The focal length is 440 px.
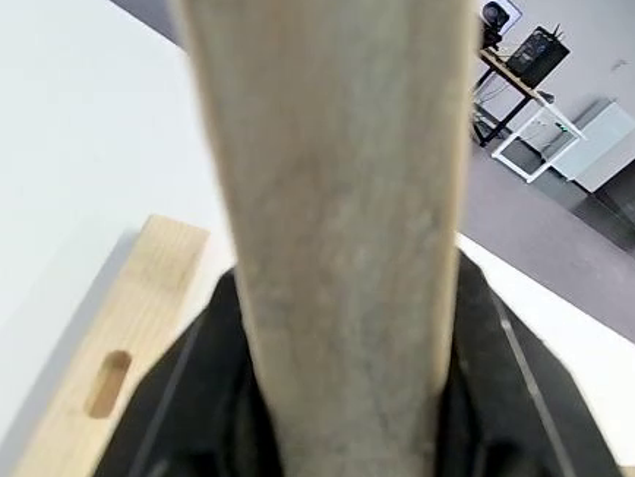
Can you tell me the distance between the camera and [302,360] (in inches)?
2.22

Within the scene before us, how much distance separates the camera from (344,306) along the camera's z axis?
0.05m

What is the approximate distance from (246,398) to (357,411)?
1.5 centimetres

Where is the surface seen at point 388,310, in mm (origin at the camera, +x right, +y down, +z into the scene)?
(9, 9, 54)

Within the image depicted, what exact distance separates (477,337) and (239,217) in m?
0.04

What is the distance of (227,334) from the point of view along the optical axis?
2.41 inches

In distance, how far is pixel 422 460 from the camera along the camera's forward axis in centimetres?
6.2

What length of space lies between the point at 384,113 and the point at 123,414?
4.8 cm

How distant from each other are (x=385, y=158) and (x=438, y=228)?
1.0 cm

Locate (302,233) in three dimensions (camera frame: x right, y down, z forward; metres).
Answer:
(-0.002, -0.001, 0.052)

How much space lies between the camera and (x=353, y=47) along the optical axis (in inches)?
1.72

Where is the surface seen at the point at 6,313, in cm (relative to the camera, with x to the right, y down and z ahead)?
(-13.6, 3.3, 19.5)

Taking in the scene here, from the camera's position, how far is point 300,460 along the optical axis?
6.3 cm

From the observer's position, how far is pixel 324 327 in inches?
2.15

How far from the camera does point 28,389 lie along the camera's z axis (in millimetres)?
181

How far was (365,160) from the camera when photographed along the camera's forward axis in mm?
49
